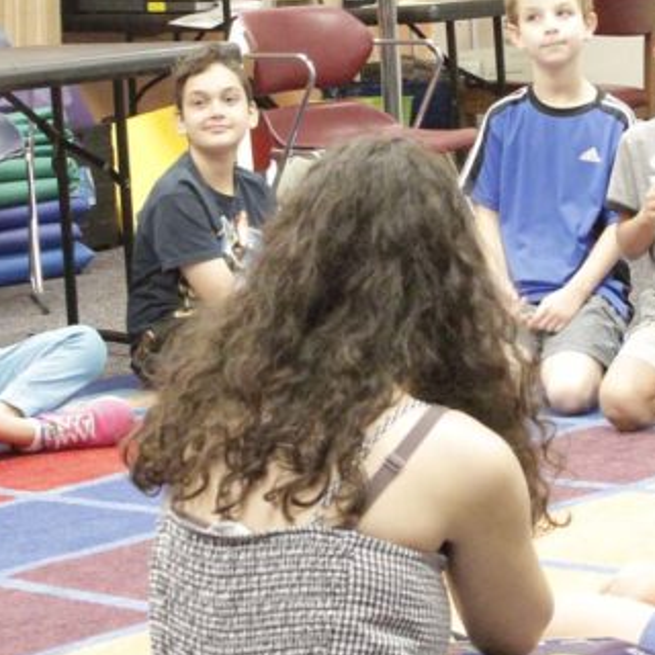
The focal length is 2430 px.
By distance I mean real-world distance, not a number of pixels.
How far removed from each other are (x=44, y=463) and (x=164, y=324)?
1.53 ft

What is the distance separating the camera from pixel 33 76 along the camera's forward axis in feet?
17.0

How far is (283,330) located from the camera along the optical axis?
2.24 metres

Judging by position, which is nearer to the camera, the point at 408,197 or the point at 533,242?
the point at 408,197

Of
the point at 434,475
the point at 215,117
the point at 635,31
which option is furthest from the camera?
the point at 635,31

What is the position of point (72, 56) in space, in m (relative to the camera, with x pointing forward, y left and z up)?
(5.39, 0.56, 0.60)

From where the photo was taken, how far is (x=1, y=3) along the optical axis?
843cm

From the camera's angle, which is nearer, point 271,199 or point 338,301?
point 338,301

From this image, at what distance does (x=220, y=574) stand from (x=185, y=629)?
7 centimetres

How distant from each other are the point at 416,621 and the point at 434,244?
0.34 m

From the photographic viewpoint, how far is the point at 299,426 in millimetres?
2168

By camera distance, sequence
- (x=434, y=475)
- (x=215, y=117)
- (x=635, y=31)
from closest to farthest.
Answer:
(x=434, y=475), (x=215, y=117), (x=635, y=31)

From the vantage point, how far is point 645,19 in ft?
23.2

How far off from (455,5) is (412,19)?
223mm

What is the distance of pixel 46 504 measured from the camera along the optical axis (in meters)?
4.34

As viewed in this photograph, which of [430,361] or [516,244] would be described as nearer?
[430,361]

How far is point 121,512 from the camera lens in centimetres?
421

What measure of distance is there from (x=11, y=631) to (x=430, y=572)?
1418mm

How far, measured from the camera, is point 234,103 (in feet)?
16.5

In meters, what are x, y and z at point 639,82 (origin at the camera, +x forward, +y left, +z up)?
(9.22, -1.19, 0.93)

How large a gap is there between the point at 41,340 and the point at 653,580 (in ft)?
8.11

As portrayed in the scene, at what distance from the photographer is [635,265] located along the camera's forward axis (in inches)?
262

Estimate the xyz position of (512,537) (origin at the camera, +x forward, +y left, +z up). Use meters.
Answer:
(2.20, -0.17, -0.19)
